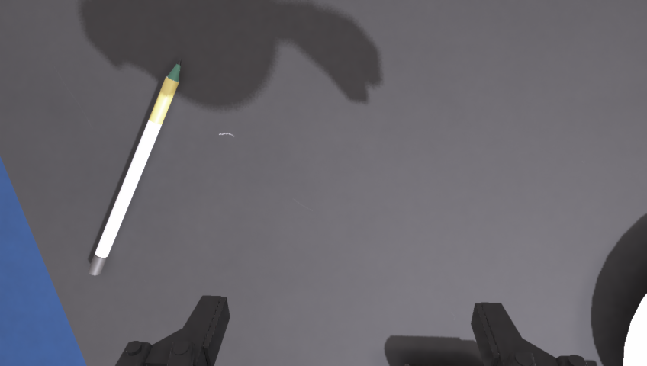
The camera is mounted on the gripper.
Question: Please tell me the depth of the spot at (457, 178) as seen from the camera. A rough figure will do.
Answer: 9in

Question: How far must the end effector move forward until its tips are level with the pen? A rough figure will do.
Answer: 4in

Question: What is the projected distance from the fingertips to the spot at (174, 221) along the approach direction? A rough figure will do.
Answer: 4in

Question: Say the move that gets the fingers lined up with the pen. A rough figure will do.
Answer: 5in to the left and 0in up

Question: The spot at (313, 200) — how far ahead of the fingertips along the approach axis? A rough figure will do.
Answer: 4in

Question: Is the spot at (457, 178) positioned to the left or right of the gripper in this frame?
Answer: Right

